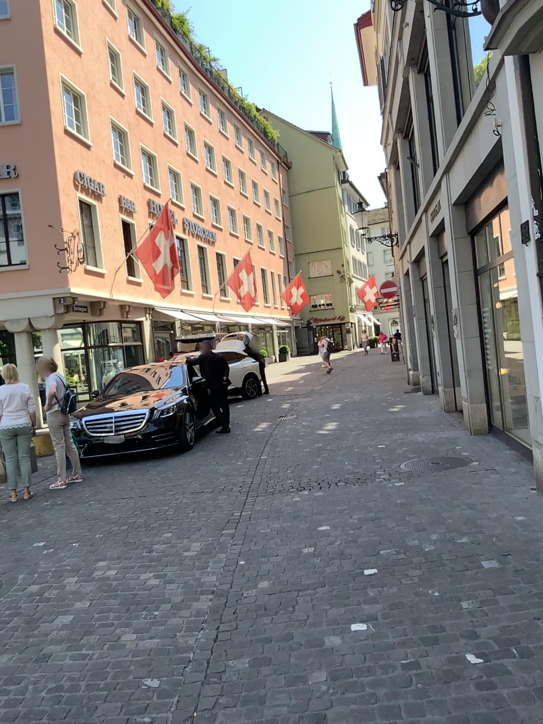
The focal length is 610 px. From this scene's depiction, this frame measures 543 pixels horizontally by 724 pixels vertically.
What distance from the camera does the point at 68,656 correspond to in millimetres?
3096

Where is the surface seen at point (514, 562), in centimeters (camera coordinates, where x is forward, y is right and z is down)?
(368, 147, 123)

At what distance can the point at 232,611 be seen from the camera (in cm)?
346

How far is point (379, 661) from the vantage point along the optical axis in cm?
272

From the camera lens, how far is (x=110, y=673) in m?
2.89

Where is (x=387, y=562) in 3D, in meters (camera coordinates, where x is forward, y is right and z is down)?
(3.91, 0.74, 1.31)

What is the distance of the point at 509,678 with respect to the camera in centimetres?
246

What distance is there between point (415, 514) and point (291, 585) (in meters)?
1.50

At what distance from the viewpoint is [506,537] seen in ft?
13.5

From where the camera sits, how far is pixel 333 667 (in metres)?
2.72

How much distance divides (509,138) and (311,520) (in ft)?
11.0

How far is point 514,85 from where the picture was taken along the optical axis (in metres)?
4.35

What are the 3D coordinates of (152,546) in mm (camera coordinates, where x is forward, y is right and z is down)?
(4746, -940, 1458)

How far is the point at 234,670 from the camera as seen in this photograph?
2816mm
